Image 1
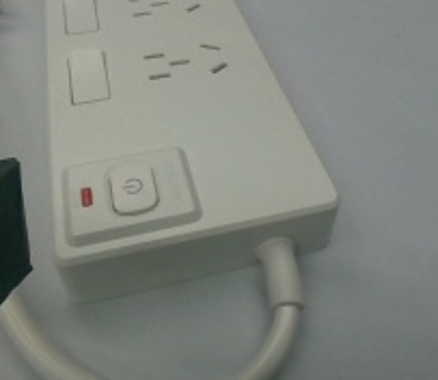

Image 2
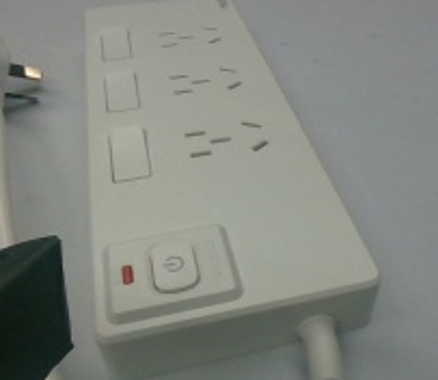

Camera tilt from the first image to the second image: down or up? up
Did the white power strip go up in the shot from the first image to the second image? no
